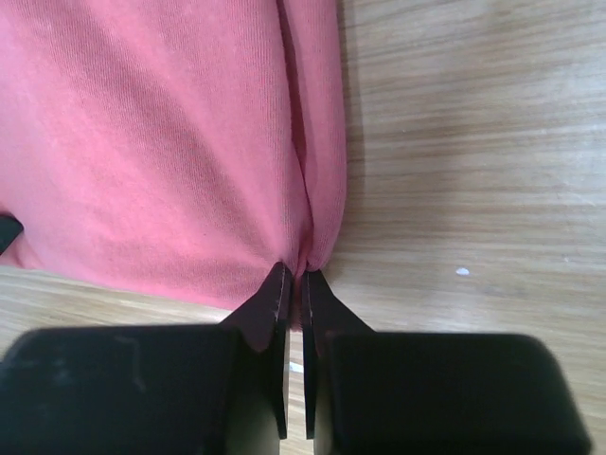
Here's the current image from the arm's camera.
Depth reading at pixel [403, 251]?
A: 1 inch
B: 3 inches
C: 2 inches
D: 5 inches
D
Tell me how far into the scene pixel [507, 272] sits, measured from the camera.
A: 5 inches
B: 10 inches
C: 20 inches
A
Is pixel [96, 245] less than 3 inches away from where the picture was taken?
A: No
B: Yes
A
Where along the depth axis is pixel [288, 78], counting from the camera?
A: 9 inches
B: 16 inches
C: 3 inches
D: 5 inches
D
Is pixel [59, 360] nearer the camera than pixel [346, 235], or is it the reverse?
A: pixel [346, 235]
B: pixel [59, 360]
B
